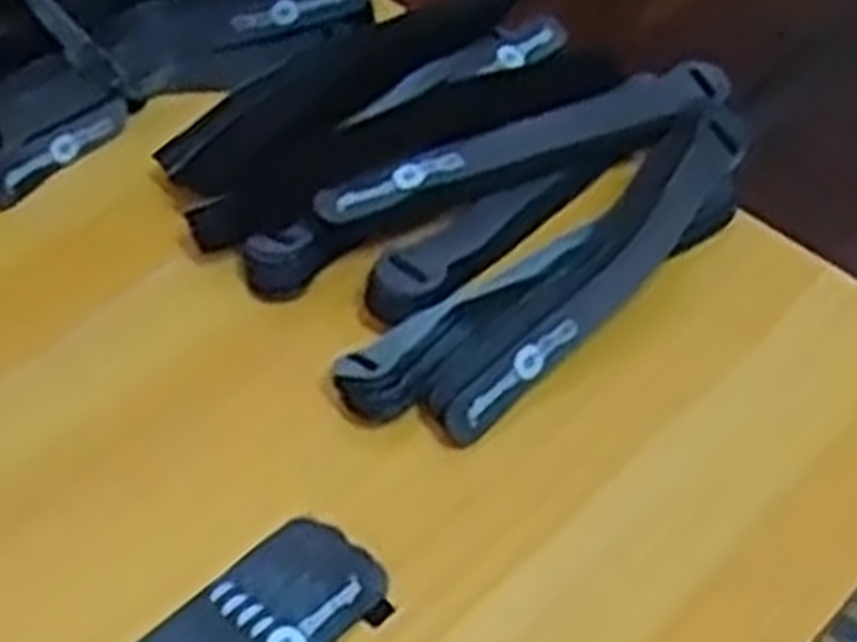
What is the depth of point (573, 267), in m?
0.534
